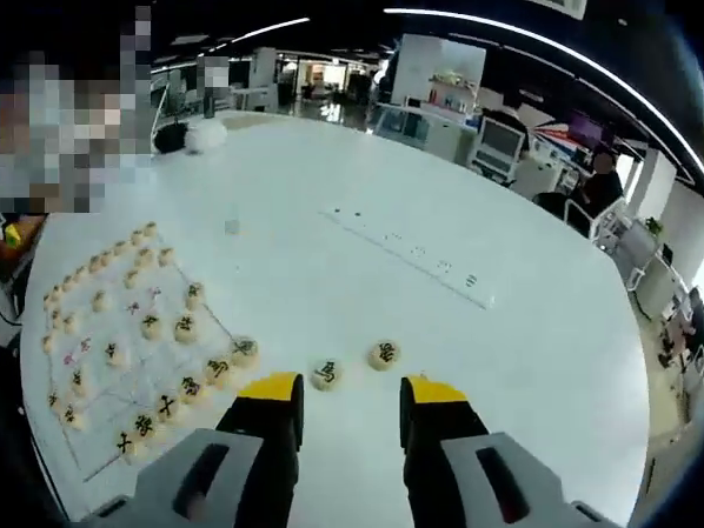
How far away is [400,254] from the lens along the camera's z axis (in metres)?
0.328

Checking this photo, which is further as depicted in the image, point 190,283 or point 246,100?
point 246,100

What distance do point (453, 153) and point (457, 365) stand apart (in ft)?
9.657

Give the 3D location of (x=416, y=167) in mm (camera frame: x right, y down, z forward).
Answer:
(176, -264, 630)

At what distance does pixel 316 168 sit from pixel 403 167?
9.25 inches

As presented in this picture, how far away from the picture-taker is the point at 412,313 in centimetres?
25.6

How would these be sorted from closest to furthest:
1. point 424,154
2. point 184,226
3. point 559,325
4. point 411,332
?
point 411,332
point 559,325
point 184,226
point 424,154

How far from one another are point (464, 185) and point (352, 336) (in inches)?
21.59

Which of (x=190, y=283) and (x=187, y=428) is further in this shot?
(x=190, y=283)

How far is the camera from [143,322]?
0.177m

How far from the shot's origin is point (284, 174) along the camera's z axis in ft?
1.588

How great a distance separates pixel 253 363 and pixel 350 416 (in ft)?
0.299

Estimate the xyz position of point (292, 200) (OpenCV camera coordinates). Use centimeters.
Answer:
(-10.0, -10.7, 40.2)

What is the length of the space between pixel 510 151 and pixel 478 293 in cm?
228.7

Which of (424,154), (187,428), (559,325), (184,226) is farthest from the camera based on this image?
(424,154)

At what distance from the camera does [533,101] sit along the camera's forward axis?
10.399ft

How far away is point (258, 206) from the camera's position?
37.8 centimetres

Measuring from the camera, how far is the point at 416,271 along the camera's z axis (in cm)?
30.7

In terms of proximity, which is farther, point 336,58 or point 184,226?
point 336,58

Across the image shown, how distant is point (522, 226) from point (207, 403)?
2.053 ft

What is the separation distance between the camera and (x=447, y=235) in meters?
0.383

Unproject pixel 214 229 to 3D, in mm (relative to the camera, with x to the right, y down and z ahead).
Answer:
(-198, -49, 318)

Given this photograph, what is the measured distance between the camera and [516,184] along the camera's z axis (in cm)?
208.8
